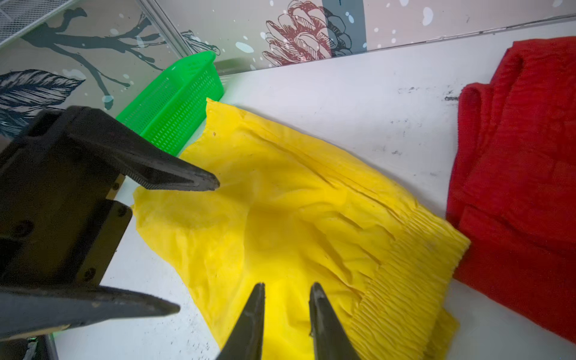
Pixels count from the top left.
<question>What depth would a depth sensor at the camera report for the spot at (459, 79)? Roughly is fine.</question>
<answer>30 cm</answer>
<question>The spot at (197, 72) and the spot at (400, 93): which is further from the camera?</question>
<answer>The spot at (197, 72)</answer>
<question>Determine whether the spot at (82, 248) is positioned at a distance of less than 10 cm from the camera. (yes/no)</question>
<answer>No</answer>
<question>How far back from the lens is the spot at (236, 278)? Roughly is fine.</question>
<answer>25 cm</answer>
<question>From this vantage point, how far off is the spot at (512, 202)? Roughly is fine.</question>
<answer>17 cm</answer>
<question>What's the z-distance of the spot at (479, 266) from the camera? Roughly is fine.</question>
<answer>17 cm</answer>
